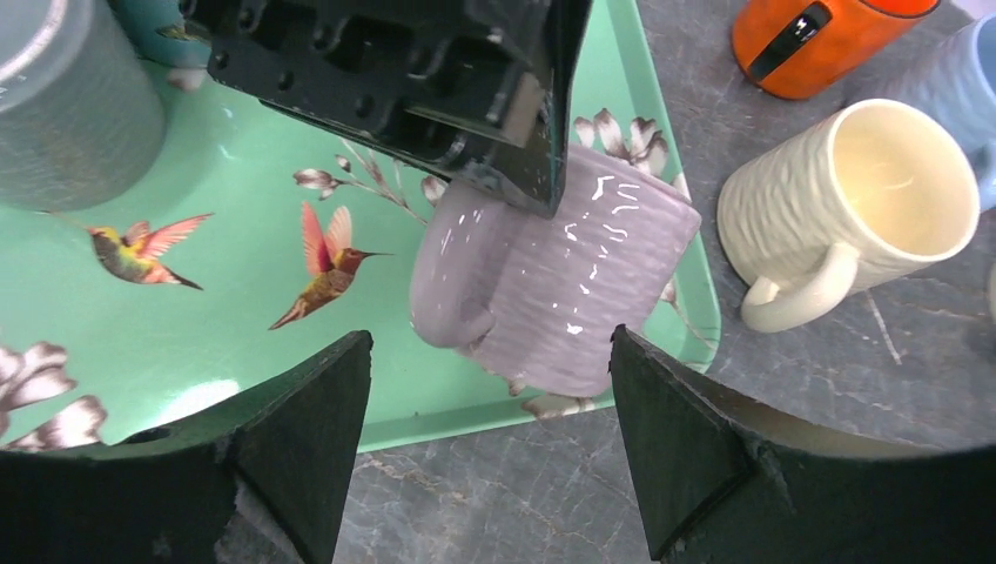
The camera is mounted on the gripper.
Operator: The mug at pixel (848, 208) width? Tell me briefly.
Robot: Maybe 8.8cm.
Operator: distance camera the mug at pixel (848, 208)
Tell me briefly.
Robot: Maybe 24.0cm.
